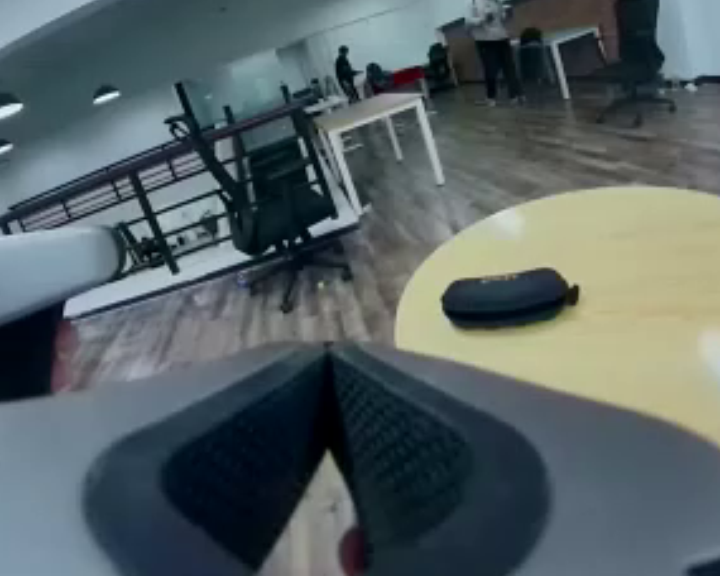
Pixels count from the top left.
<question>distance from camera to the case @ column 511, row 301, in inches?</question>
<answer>19.8 inches</answer>
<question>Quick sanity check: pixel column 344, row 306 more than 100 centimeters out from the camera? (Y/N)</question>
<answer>Y</answer>
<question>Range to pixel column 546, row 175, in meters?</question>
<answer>2.505 meters</answer>
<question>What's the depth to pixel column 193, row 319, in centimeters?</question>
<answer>233.8 centimeters</answer>
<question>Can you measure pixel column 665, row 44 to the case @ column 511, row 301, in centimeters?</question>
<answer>425.2 centimeters</answer>
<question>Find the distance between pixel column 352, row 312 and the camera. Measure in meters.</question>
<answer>1.970 meters</answer>
